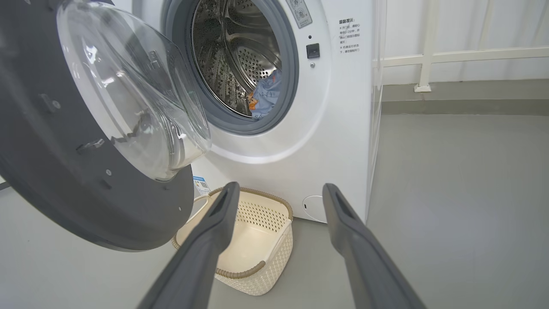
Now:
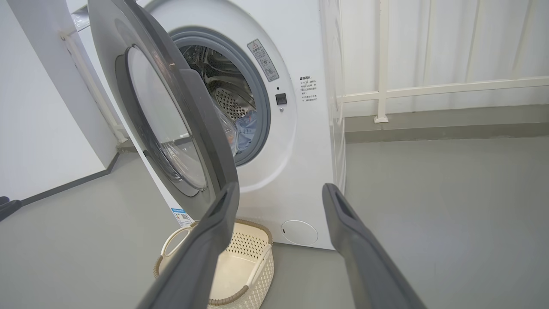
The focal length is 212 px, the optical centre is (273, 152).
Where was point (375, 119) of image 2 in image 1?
[416, 88]
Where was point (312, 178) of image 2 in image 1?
[343, 149]
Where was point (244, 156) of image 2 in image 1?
[265, 122]
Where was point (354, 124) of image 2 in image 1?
[392, 92]
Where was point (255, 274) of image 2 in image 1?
[273, 250]
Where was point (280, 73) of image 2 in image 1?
[314, 16]
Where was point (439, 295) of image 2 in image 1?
[479, 289]
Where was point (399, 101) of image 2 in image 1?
[446, 68]
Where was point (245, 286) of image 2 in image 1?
[262, 262]
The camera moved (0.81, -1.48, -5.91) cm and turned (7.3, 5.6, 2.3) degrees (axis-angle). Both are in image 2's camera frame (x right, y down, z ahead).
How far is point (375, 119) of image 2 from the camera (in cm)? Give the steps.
In image 1: (416, 88)
Lens distortion: small
With the camera's turn undone = (416, 88) rotated by (-7.3, -5.6, -2.3) degrees = (382, 115)
Parallax in x = 382 - 375 = 7 px, too small to triangulate
Depth ≈ 105.4 cm
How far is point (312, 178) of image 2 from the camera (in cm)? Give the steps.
In image 1: (343, 149)
Lens distortion: small
With the camera's turn undone = (343, 149) rotated by (-7.3, -5.6, -2.3) degrees = (321, 173)
Parallax in x = 321 - 312 = 9 px, too small to triangulate
Depth ≈ 48.4 cm
